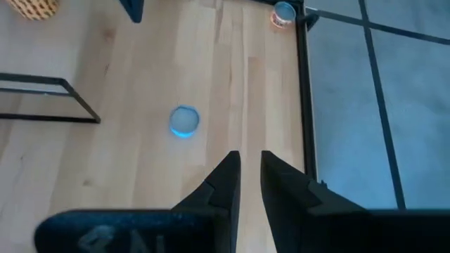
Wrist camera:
In the left-right direction, the can is displaced from the claw by 100 millimetres left.
Only counting the approach direction, the can is forward of the fingertip plane by 367 millimetres.
